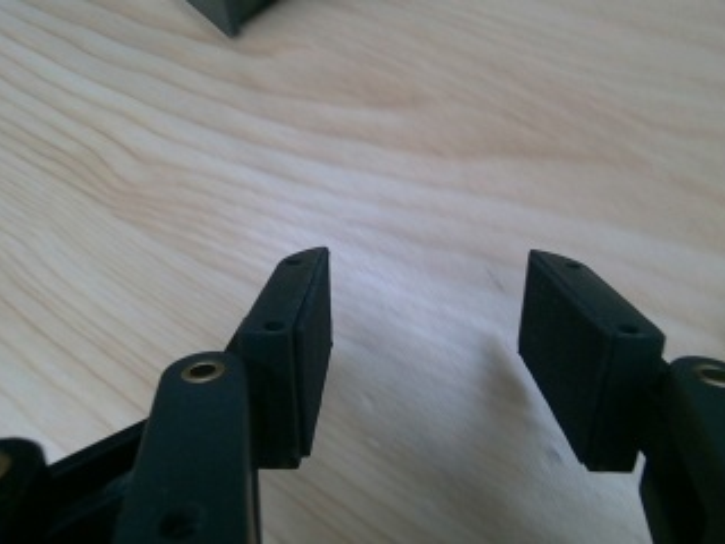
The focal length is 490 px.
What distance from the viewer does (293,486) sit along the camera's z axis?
10.3 cm

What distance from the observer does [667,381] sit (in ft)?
0.218

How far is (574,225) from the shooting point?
0.131 metres

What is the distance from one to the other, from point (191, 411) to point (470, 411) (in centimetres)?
6.7

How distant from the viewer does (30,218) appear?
0.139 meters

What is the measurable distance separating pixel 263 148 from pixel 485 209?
6.8 cm

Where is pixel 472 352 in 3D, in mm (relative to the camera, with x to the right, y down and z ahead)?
(26, 19, 115)

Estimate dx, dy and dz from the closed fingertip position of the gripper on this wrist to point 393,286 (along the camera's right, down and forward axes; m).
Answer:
(-0.007, -0.003, 0.013)

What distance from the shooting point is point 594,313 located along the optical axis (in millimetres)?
74

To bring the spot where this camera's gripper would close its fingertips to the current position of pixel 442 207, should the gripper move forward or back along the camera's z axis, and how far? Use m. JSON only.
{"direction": "forward", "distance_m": 0.024}

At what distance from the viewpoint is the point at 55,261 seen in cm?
13.2

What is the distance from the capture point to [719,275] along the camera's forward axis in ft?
0.401

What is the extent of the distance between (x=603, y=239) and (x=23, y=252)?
15.4cm

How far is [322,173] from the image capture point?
143mm

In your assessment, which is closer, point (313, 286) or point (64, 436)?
point (313, 286)

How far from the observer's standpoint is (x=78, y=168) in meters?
0.147

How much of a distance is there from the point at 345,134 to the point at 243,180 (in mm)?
33

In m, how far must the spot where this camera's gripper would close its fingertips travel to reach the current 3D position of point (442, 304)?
0.011

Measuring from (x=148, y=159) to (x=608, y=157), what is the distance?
0.136 metres

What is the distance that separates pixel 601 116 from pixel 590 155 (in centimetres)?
1.8

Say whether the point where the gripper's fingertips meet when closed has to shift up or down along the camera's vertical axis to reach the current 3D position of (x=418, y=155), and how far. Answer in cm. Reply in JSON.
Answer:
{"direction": "up", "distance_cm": 4.1}

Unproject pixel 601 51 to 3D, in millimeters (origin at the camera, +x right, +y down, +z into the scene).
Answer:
(83, -76, 165)

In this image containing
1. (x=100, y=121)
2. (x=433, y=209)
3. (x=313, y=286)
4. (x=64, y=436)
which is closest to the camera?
(x=313, y=286)

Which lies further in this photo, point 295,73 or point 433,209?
point 295,73

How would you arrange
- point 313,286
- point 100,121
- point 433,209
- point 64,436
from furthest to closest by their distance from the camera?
point 100,121, point 433,209, point 64,436, point 313,286

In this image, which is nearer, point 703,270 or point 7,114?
point 703,270

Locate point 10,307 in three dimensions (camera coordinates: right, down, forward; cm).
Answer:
(-8.7, 0.9, 12.6)
